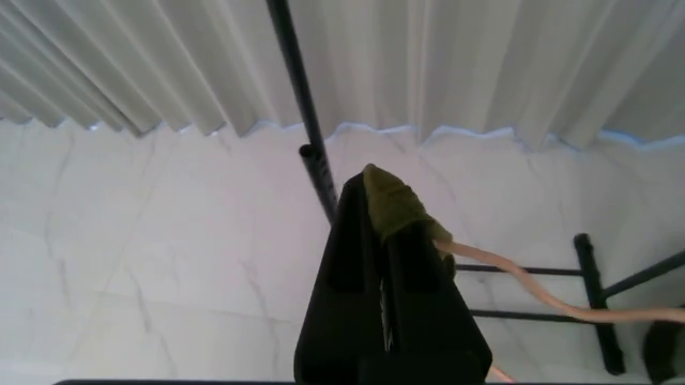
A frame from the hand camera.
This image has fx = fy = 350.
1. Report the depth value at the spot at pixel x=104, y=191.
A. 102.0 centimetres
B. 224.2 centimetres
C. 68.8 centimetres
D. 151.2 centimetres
D
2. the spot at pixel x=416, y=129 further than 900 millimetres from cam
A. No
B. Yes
B
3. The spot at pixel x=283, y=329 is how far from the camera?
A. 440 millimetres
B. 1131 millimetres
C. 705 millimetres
B
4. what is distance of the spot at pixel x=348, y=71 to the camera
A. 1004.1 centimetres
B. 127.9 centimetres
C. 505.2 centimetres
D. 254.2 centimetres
B
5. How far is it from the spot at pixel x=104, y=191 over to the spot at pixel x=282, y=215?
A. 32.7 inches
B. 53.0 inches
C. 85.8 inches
A
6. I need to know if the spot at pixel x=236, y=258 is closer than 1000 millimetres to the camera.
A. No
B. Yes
A
